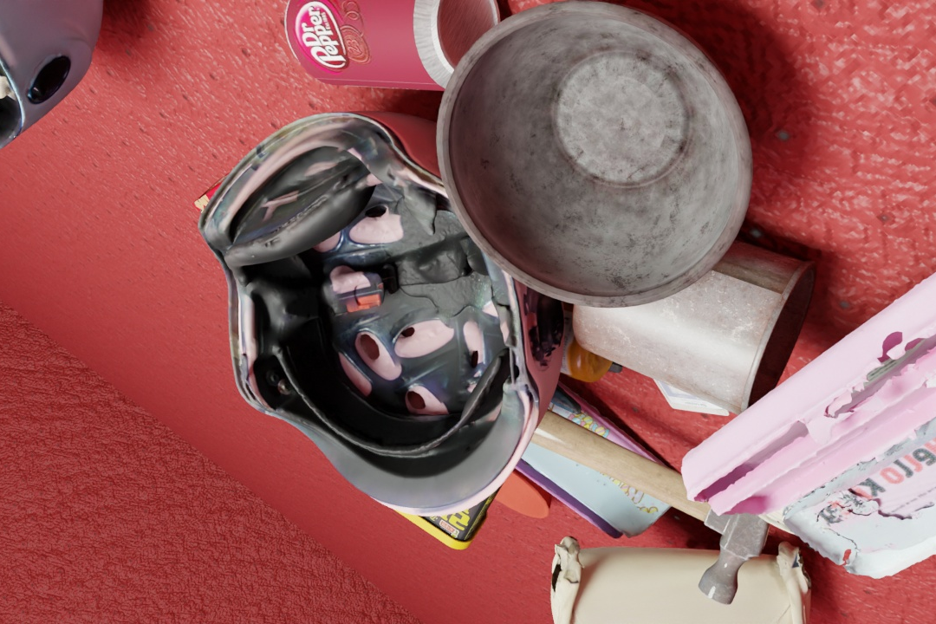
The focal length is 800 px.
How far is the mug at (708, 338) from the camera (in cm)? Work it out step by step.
Edge pixels: (574, 306), (770, 391)
Actual size ≈ 12.1 cm
Size in pixels = √((770 - 574)² + (391 - 306)²) = 214 px
Depth = focal length × actual size / size in pixels = 800 × 12.1 / 214 = 45.2 cm
